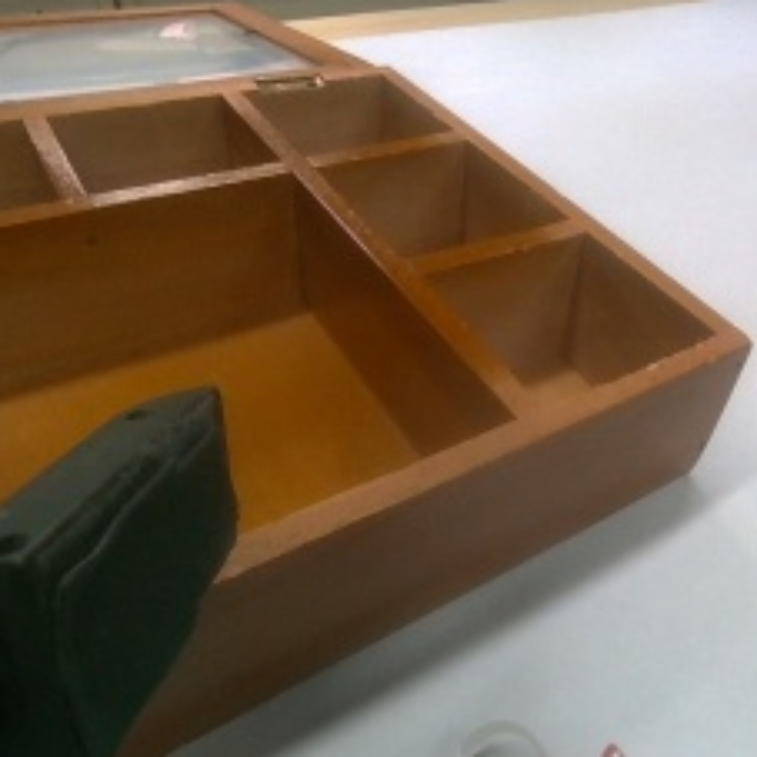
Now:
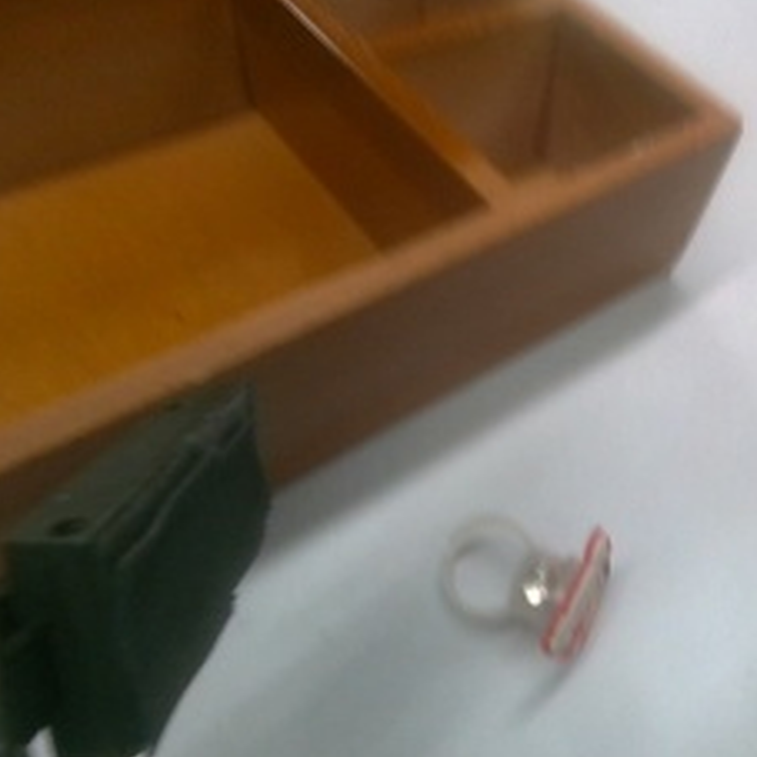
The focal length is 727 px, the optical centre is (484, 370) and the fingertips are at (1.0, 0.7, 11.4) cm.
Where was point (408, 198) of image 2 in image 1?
[440, 402]
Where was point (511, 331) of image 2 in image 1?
[533, 530]
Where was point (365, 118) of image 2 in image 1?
[405, 329]
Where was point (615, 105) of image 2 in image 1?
[635, 319]
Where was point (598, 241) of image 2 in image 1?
[618, 446]
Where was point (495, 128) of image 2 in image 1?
[524, 337]
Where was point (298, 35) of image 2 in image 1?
[352, 253]
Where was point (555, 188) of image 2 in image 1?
[575, 400]
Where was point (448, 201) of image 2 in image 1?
[476, 410]
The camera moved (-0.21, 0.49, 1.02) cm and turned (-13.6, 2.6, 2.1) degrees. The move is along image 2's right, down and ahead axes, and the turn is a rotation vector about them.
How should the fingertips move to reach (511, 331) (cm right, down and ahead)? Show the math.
Match in image 1: (533, 530)
Lens distortion: small
Corrected for the turn = (533, 530) rotated by (13.6, -2.6, -2.1) degrees = (502, 354)
Shift in y = 354 - 331 = 23 px
Pixels from centre = 354 - 370 = -16 px
Depth = (focal length * move down - pixels from centre * move ahead) / shift = (727 * 0.49 - (-16) * 1.02) / 23 = (356.23 - (-16.32)) / 23 = 372.55 / 23 = 16.2 cm
Right of the camera = (x - centre x) * depth / focal length = (511 - 484) * 16.2 / 727 = 0.6 cm
Down from the camera = (y - centre y) * depth / focal length = (331 - 370) * 16.2 / 727 = -0.9 cm
From the fingertips = (right, down, depth) - fingertips = (0.6, -0.9, 16.2) - (1.0, 0.7, 11.4) = (-0.4, -1.6, 4.8) cm
Would closing now pinch that exact spot? no
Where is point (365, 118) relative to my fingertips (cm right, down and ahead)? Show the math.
Match in image 1: (405, 329)
Lens distortion: small
Corrected for the turn = (405, 329) rotated by (13.6, -2.6, -2.1) degrees = (362, 153)
Shift in y = 153 - 118 = 35 px
Pixels from centre = 153 - 370 = -217 px
Depth = (focal length * move down - pixels from centre * move ahead) / shift = (727 * 0.49 - (-217) * 1.02) / 35 = (356.23 - (-221.34)) / 35 = 577.57 / 35 = 16.5 cm
Right of the camera = (x - centre x) * depth / focal length = (365 - 484) * 16.5 / 727 = -2.7 cm
Down from the camera = (y - centre y) * depth / focal length = (118 - 370) * 16.5 / 727 = -5.7 cm
From the fingertips = (right, down, depth) - fingertips = (-2.7, -5.7, 16.5) - (1.0, 0.7, 11.4) = (-3.7, -6.4, 5.1) cm
Would closing now pinch that exact spot? no
